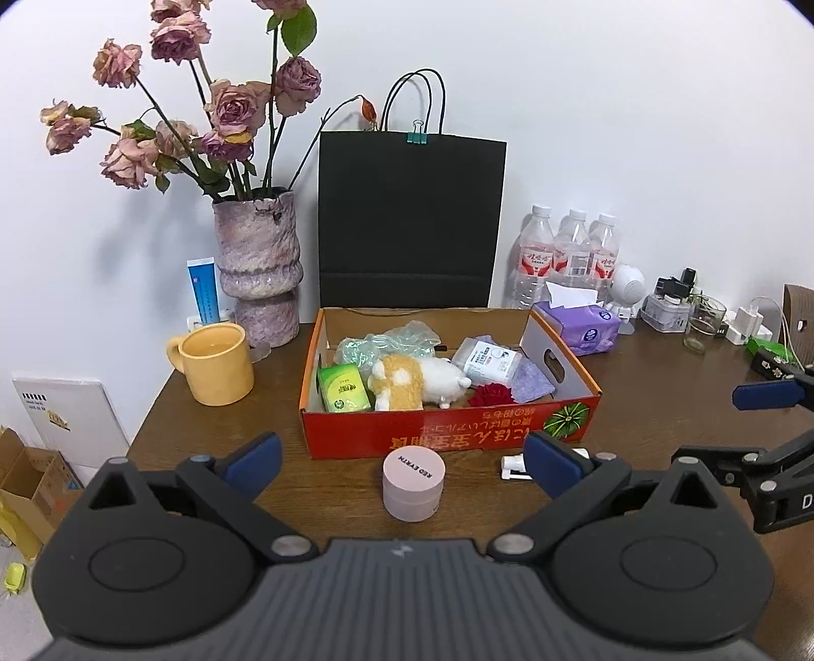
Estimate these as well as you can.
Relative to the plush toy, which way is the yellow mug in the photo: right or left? left
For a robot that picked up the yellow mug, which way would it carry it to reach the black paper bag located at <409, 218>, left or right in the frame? right
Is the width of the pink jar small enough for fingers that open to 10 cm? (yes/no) yes
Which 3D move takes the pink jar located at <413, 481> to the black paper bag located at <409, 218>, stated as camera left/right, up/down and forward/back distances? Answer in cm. left 0 cm; up 29 cm; forward 19 cm
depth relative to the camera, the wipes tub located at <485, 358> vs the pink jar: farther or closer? farther
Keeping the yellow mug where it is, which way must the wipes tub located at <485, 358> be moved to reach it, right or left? left
